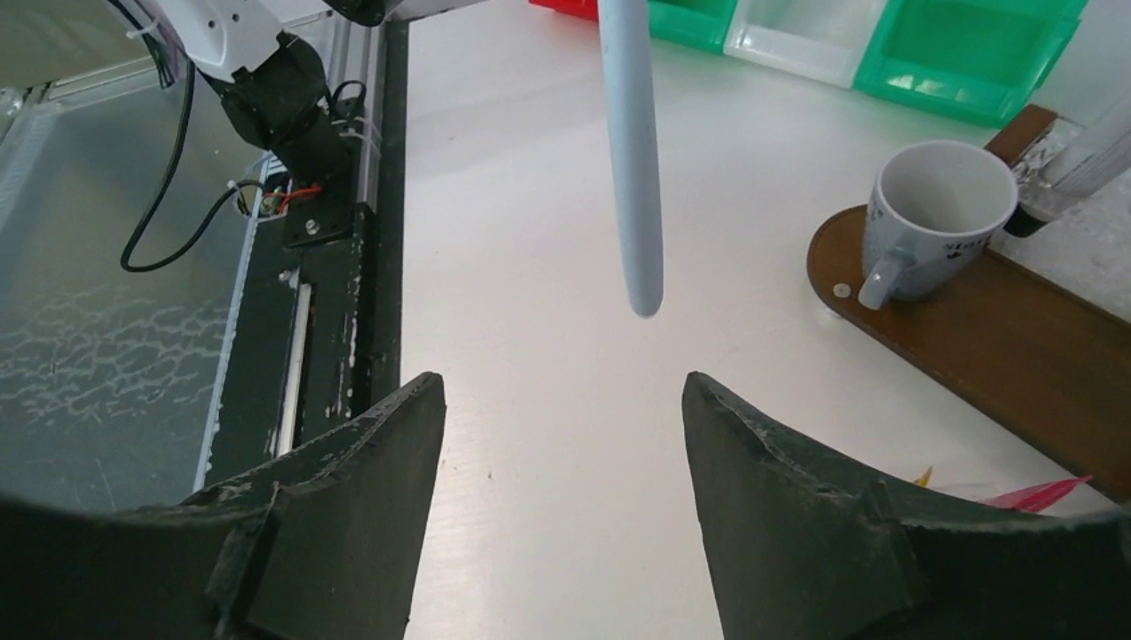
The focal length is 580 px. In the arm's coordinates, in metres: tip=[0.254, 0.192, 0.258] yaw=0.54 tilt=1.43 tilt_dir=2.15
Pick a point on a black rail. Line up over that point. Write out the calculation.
Black rail: pixel (300, 335)
Spot straight below the gripper: (654, 545)
Offset right in the image ≈ -0.291 m
Offset up in the image ≈ 0.180 m
Image right, in the arm's axes = (cos(yaw), sin(yaw)) = (cos(0.54), sin(0.54)) = (0.858, 0.514)
Image up, in the arm's axes = (-sin(yaw), cos(yaw)) = (-0.514, 0.858)
Move = offset right × image right + offset up × image up = -0.291 × (0.858, 0.514) + 0.180 × (-0.514, 0.858) = (-0.342, 0.005) m
New position = tip + move = (0.254, 0.192) + (-0.342, 0.005) = (-0.088, 0.197) m
Distance to move = √((-0.342)² + 0.005²) = 0.342 m
Lined up before moving (within 0.02 m)? 0.342 ≥ 0.02, so no
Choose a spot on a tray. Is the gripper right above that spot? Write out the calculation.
Tray: pixel (1015, 362)
Spot straight below the gripper: (654, 545)
Offset right in the image ≈ 0.228 m
Offset up in the image ≈ 0.093 m
Image right, in the arm's axes = (cos(yaw), sin(yaw)) = (cos(0.54), sin(0.54)) = (0.858, 0.514)
Image up, in the arm's axes = (-sin(yaw), cos(yaw)) = (-0.514, 0.858)
Move = offset right × image right + offset up × image up = 0.228 × (0.858, 0.514) + 0.093 × (-0.514, 0.858) = (0.148, 0.197) m
New position = tip + move = (0.254, 0.192) + (0.148, 0.197) = (0.402, 0.389) m
Distance to move = √(0.148² + 0.197²) = 0.246 m
Lined up (within 0.02 m)? 0.246 ≥ 0.02, so no
